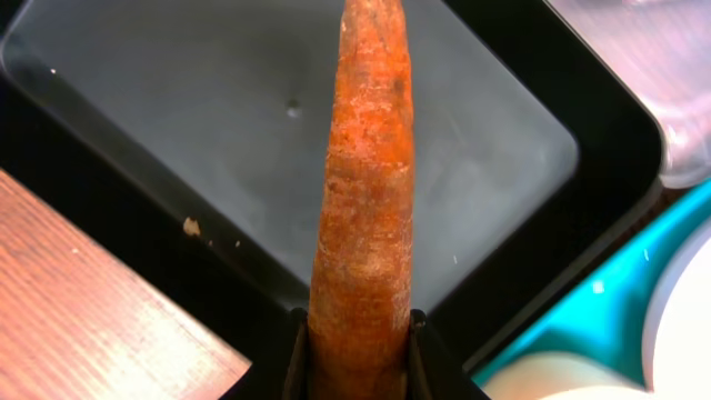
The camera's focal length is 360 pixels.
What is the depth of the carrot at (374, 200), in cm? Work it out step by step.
True size ~ 2.0 cm
Edges: (323, 198), (412, 202)
Size in the image = sqrt((412 - 323)**2 + (202 - 198)**2) = 89 px
Depth = focal length * true size / size in the image = 360 * 2.0 / 89 = 8.1 cm
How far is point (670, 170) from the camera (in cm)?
17.7
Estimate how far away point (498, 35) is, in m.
0.17
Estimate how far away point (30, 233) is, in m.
0.19
